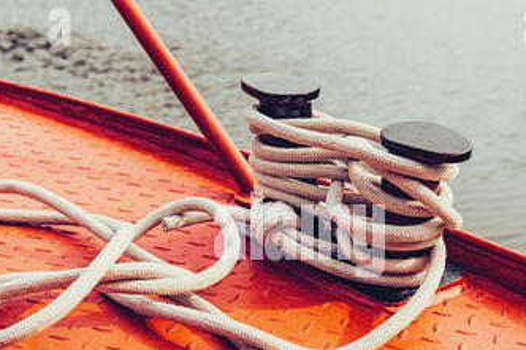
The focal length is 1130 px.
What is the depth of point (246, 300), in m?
2.082
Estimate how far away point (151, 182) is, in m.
2.579
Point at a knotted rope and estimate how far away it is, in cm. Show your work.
Pixel: (350, 189)
Endpoints: (246, 117), (441, 268)
Size in the image = √((441 − 246)² + (268 − 117)²) = 247 px
True size ≈ 43.8 cm
Distance = focal length × true size / size in the image = 1130 × 43.8 / 247 = 200.4 cm
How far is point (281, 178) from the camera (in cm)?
211.3
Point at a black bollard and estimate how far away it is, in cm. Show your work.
Pixel: (281, 98)
Endpoints: (244, 76), (311, 116)
Size in the image = √((311 − 244)² + (116 − 76)²) = 78 px
True size ≈ 14.4 cm
Distance = focal length × true size / size in the image = 1130 × 14.4 / 78 = 208.6 cm
